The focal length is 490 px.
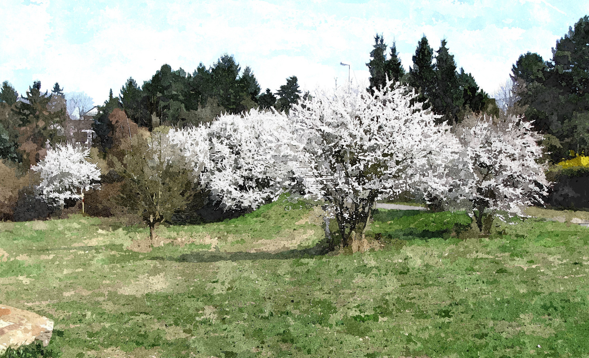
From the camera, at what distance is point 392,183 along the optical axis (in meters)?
17.0

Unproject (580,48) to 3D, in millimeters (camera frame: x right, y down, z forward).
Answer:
(26508, -12042, 45125)

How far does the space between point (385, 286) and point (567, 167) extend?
3066 centimetres

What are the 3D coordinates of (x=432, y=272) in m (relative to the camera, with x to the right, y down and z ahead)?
(3.98, 2.69, 14.05)

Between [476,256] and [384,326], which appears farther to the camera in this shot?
[476,256]

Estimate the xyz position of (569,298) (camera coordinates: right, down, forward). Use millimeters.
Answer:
(6131, 2667, 10852)

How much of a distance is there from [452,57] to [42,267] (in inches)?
1761

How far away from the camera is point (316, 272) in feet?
49.3

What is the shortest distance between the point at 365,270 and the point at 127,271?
8440 millimetres

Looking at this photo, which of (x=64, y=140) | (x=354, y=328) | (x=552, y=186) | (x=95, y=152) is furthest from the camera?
(x=64, y=140)

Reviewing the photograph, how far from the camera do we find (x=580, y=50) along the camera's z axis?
45.2 metres

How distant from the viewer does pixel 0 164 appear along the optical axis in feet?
140

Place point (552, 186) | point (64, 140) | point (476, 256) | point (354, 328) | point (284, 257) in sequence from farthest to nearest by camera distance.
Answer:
point (64, 140) → point (552, 186) → point (284, 257) → point (476, 256) → point (354, 328)

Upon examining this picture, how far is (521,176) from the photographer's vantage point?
20156mm

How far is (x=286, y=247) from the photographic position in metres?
23.3

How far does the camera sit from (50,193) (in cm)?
3975

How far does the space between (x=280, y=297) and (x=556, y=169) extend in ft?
97.7

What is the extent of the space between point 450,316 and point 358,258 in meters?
5.98

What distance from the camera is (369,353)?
9203mm

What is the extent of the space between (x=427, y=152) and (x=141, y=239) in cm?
1501

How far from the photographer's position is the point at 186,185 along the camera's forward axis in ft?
92.4

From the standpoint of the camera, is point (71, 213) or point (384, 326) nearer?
point (384, 326)
